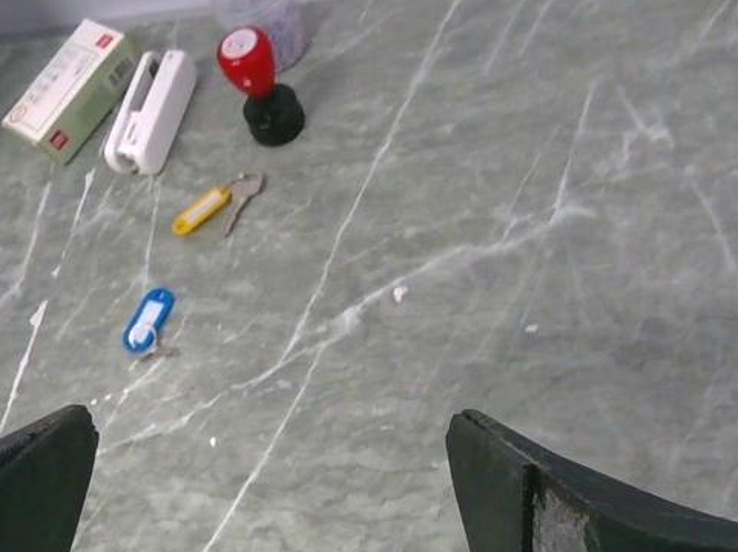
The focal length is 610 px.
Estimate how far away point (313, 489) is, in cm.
32.9
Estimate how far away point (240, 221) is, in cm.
41.5
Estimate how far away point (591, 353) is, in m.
0.312
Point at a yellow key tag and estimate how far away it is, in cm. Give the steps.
Position in the image: (195, 215)
Edges: (174, 232), (228, 187)
Size in pixels = √((228 - 174)² + (232 - 187)²) = 70 px
Actual size ≈ 5.0 cm
Depth = focal length · actual size / size in pixels = 610 · 5.0 / 70 = 43.6 cm
